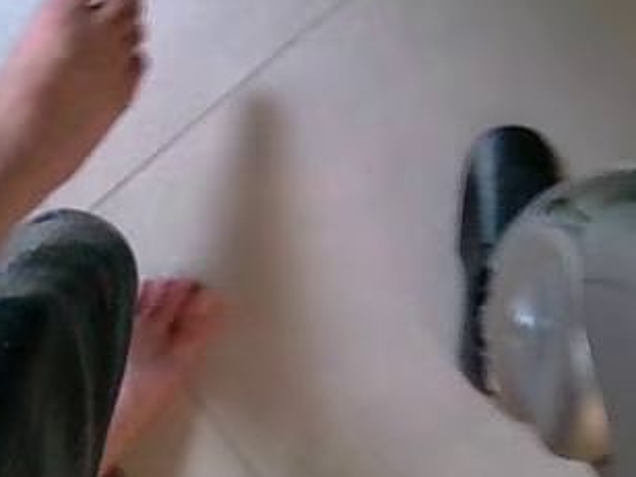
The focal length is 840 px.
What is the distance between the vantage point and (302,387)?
65.3 cm

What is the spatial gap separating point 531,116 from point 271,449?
1.061 ft

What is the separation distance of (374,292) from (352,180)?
8.6 cm

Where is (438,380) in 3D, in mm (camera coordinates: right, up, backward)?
(92, -108, -640)

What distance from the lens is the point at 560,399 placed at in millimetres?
290

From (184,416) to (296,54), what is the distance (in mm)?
292

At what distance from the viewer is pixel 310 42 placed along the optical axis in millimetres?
626

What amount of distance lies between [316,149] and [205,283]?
0.440ft

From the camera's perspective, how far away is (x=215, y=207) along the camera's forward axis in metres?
0.65

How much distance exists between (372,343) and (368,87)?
19.4 centimetres

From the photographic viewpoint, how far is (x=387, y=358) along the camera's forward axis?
64.3 cm

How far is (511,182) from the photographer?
0.59 metres

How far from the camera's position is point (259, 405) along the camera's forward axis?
0.66 metres

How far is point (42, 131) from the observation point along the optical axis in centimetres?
46.8

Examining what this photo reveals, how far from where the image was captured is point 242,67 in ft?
2.08

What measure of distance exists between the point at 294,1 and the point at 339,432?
1.085 ft

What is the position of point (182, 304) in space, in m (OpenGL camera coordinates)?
(-0.100, -0.049, -0.629)

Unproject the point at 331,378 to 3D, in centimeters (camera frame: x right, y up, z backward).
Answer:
(1.0, -10.8, -65.0)
